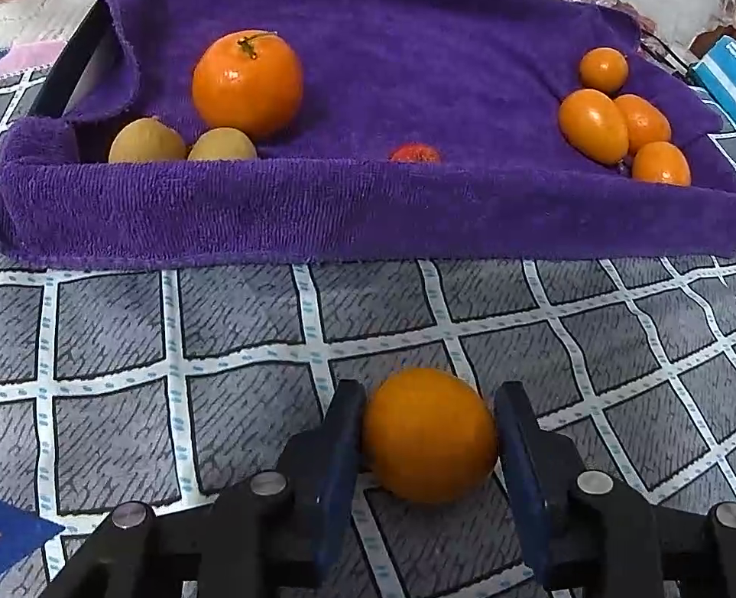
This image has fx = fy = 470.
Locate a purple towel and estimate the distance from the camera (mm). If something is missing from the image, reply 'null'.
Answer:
(x=361, y=210), 134 mm
